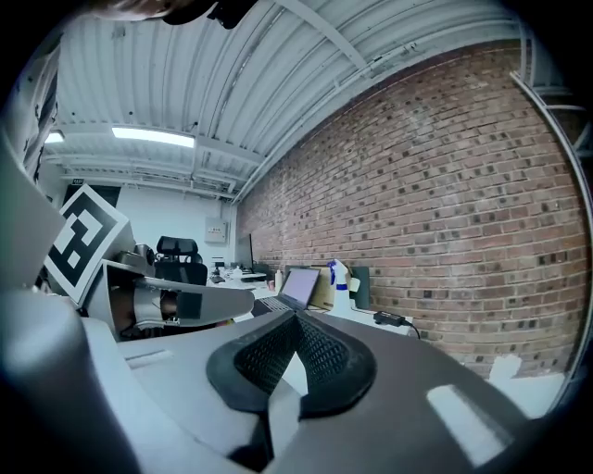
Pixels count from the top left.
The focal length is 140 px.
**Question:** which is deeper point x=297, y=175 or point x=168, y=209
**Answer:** Point x=168, y=209.

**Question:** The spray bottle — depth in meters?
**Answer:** 0.37 metres.

